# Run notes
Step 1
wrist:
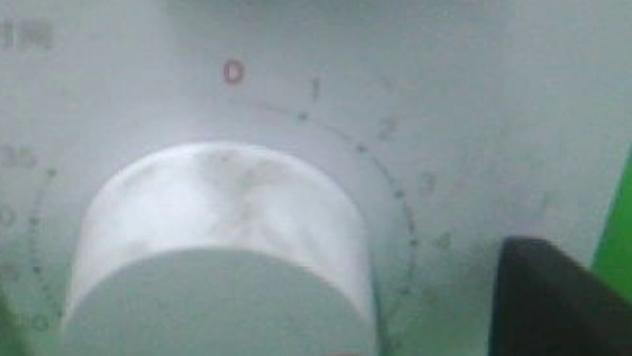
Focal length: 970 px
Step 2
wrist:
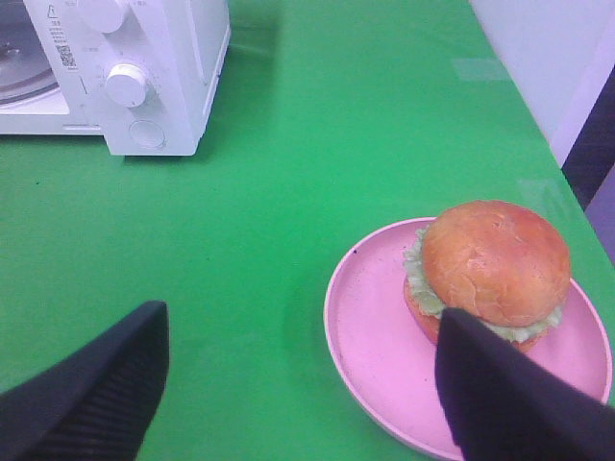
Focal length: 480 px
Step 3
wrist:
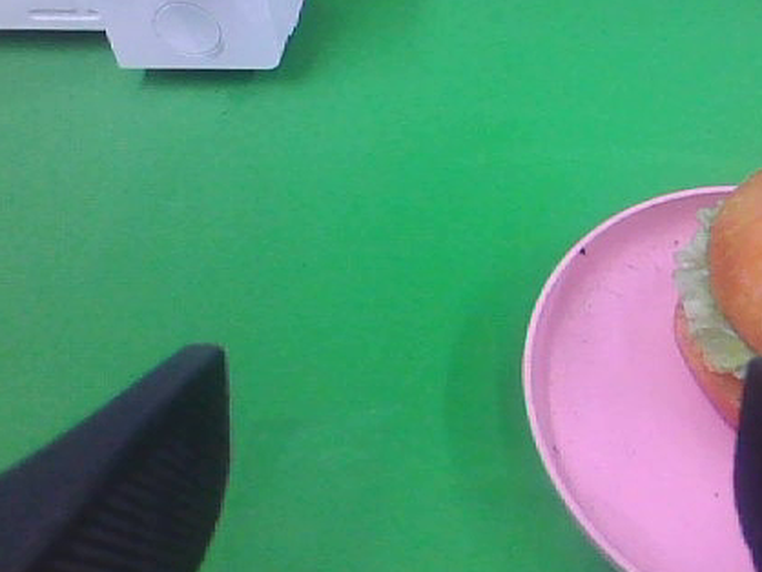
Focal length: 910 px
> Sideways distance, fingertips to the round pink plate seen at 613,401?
2.2 inches to the right to line up with the round pink plate seen at 613,401.
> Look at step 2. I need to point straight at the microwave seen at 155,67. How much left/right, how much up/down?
5.2 inches to the left and 1.5 inches up to line up with the microwave seen at 155,67.
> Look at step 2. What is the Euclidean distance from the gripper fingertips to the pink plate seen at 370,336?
That's about 10.9 inches.
